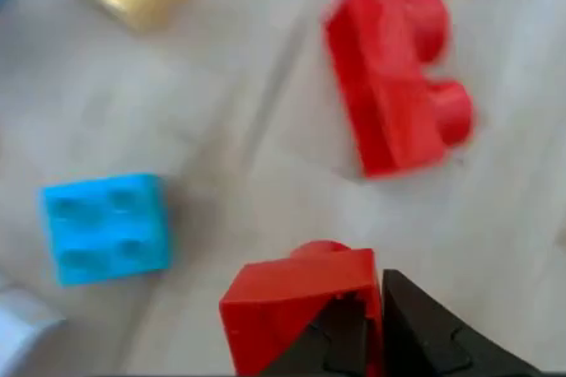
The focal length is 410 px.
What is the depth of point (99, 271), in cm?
12.9
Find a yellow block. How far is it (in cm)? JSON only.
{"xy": [143, 3], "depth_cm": 13.2}
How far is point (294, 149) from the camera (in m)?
0.158
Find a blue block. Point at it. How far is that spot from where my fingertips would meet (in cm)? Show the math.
Where the fingertips would meet: at (372, 289), depth ≈ 11.0 cm
Blue block: at (106, 213), depth ≈ 12.9 cm
Ahead = object depth − fingertip depth = 12.9 − 11.0 = 1.9 cm
Right of the fingertips ≈ -8.2 cm
Down from the fingertips ≈ -2.0 cm
Distance = √(ahead² + right² + down²) = √(1.9² + (-8.2)² + (-2.0)²) = 8.7 cm
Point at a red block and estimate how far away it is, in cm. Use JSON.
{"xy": [388, 23], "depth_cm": 13.0}
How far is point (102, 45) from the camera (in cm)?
14.6
